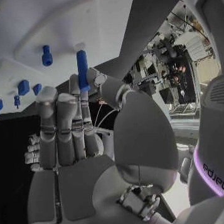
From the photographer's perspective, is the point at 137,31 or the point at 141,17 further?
the point at 137,31

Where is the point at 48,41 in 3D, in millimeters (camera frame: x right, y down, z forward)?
(-74, -68, 66)

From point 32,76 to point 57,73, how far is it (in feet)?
0.177

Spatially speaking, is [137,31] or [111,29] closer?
[111,29]

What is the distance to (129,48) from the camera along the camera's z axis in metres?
0.198

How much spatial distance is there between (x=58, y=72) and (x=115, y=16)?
0.138 metres

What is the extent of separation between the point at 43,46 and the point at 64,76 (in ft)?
0.386

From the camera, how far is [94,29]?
9.3cm

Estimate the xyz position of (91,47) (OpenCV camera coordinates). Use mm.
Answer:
(-33, -92, 129)

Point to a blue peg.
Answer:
[82, 69]

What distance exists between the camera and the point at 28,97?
0.156 m

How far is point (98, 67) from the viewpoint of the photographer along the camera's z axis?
233 mm

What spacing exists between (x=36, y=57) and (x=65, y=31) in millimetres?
52

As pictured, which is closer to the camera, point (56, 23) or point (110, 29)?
point (56, 23)

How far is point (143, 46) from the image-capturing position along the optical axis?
210 millimetres

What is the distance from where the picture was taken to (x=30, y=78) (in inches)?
3.97

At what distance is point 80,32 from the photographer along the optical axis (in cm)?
8.5

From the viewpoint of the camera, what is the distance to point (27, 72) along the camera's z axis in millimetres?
84
